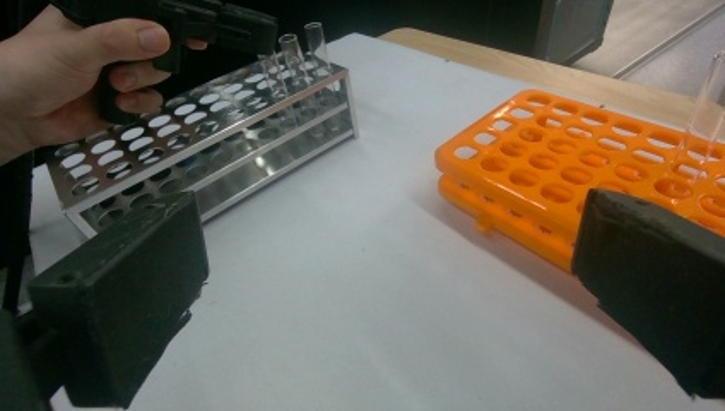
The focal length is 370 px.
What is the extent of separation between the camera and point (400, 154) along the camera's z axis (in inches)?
13.96

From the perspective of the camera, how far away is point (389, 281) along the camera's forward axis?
253 mm

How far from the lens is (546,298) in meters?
0.228

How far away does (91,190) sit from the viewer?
25.4cm

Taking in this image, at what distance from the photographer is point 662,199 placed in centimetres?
20.8

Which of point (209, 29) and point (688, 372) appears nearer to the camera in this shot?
point (688, 372)

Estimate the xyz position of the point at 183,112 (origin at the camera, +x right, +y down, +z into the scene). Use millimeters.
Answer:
(-153, -80, 318)

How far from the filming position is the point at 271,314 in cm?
24.7

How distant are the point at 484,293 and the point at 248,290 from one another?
0.160 meters

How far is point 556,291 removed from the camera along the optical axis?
0.230m

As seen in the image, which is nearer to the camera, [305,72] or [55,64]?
[55,64]

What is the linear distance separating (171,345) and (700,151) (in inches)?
13.77

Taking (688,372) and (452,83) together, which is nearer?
(688,372)

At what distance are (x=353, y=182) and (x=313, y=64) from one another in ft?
0.386

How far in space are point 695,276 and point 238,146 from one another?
0.310 meters

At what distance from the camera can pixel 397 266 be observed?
0.857 feet

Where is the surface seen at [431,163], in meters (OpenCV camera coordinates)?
(0.063, -0.038, 0.338)
